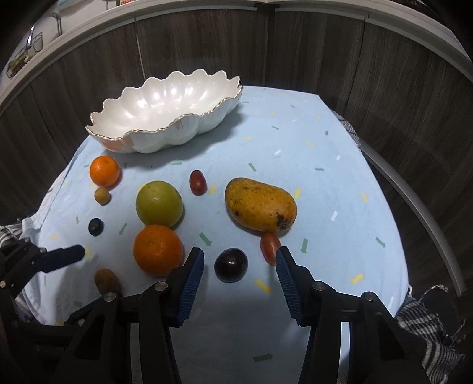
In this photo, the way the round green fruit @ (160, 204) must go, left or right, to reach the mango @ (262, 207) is right.
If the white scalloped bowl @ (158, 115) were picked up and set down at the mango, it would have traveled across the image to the right.
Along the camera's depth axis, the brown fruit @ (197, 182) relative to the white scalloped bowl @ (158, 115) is closer.
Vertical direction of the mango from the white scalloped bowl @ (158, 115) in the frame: down
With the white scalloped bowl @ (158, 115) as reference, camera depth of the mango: closer.
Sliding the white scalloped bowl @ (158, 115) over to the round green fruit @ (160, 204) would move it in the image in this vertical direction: down.
